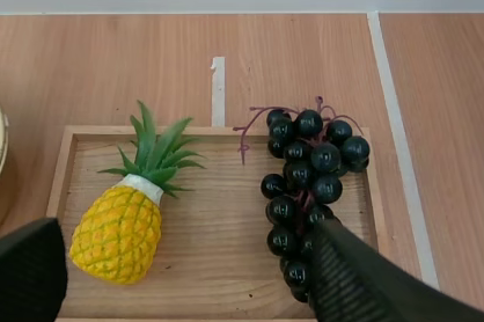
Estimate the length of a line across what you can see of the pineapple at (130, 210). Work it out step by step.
Physical span ~ 12.2 cm
Edges: (97, 276), (176, 122)
Apparent span = sqrt((176 - 97)**2 + (276 - 122)**2) = 173 px
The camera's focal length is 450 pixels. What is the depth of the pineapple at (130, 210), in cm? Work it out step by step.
Distance from the camera = focal length * physical span / apparent span = 450 * 12.2 / 173 = 31.7 cm
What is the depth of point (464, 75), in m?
0.442
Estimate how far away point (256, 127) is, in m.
0.385
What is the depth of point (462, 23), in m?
0.475
